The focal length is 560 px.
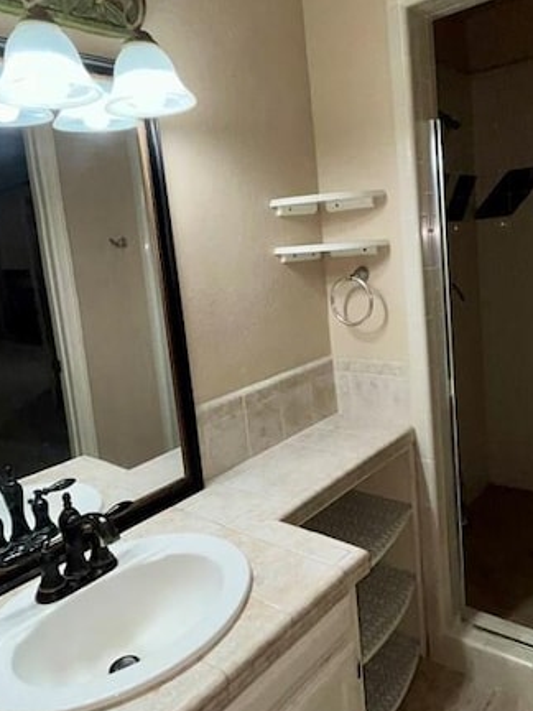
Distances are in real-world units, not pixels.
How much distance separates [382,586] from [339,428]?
0.53m

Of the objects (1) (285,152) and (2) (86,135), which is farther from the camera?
(1) (285,152)

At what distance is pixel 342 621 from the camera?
1.16m

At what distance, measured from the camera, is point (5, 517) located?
1.28m

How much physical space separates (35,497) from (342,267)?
1.16 metres

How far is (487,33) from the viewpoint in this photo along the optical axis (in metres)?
2.48

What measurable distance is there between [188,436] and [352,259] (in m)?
0.80

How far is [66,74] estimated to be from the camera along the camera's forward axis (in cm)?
110

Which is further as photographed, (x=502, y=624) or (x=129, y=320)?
(x=502, y=624)

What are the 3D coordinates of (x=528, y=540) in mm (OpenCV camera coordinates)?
(1199, 833, 2500)

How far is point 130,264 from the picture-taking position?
1428mm

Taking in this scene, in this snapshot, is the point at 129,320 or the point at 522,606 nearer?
the point at 129,320

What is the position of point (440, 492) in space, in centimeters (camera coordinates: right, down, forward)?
(58, 45, 182)

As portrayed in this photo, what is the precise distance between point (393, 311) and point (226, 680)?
1210 mm

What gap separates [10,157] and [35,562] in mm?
861

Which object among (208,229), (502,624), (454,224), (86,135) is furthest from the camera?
(454,224)

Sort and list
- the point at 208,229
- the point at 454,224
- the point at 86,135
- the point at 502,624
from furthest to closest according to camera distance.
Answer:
the point at 454,224 → the point at 502,624 → the point at 208,229 → the point at 86,135

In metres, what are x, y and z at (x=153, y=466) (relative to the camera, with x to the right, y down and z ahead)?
(-0.29, 0.29, 1.51)

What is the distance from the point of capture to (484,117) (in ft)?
8.77

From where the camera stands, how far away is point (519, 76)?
2.53m

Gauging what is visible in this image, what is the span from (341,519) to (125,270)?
1.06 meters

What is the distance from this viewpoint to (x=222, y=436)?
65.0 inches

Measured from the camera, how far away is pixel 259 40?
5.48ft
